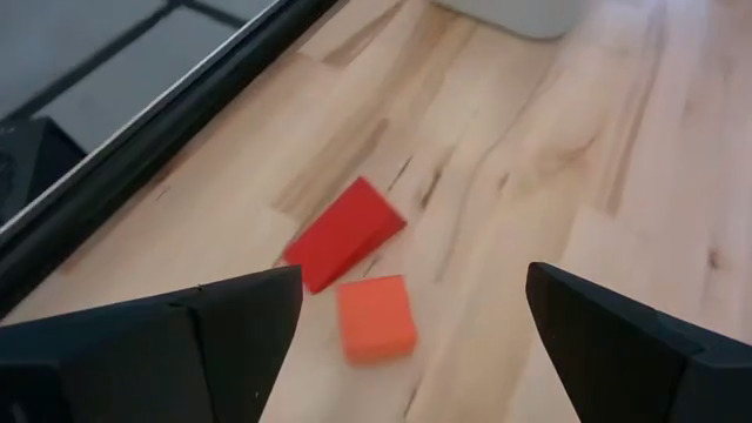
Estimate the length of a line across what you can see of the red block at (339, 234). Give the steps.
Physical span: about 3.2 cm
Edge pixels: (322, 214), (361, 260)
Apparent span = sqrt((361 - 322)^2 + (260 - 214)^2) = 60 px
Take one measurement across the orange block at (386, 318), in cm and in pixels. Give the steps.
Physical span: about 3.0 cm
Edge pixels: (339, 328), (412, 313)
Apparent span = sqrt((412 - 339)^2 + (328 - 313)^2) = 75 px
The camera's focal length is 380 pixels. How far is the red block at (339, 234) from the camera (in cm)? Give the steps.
Depth = focal length * physical span / apparent span = 380 * 3.2 / 60 = 20.3 cm
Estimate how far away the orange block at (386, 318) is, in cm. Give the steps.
Depth = focal length * physical span / apparent span = 380 * 3.0 / 75 = 15.2 cm
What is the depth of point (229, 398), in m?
0.067
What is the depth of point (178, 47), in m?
1.517
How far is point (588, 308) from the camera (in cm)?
7.8
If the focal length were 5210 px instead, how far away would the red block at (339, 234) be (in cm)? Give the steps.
Depth = focal length * physical span / apparent span = 5210 * 3.2 / 60 = 277.9 cm
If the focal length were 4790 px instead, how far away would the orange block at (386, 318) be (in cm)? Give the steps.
Depth = focal length * physical span / apparent span = 4790 * 3.0 / 75 = 191.6 cm
